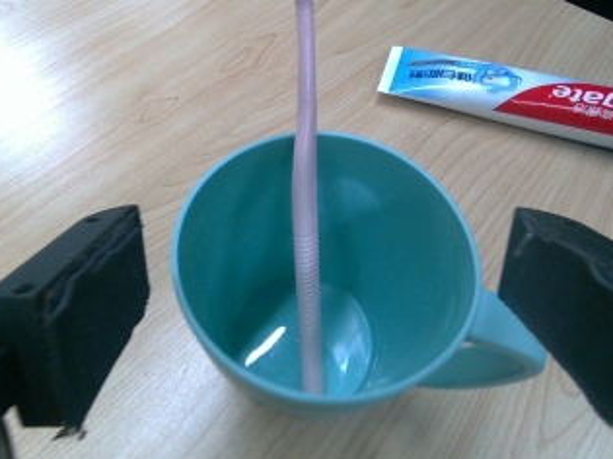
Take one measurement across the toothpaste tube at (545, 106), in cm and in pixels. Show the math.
Real size ≈ 3.6 cm
Endpoints: (541, 131), (552, 75)
Size in pixels = √((552 − 541)² + (131 − 75)²) = 57 px
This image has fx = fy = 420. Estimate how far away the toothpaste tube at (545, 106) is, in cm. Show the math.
Depth = focal length × real size / size in pixels = 420 × 3.6 / 57 = 26.5 cm
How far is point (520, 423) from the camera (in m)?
0.195
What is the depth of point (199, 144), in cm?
26.7
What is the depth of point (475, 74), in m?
0.282
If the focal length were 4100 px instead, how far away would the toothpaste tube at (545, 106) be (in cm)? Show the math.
Depth = focal length × real size / size in pixels = 4100 × 3.6 / 57 = 258.9 cm
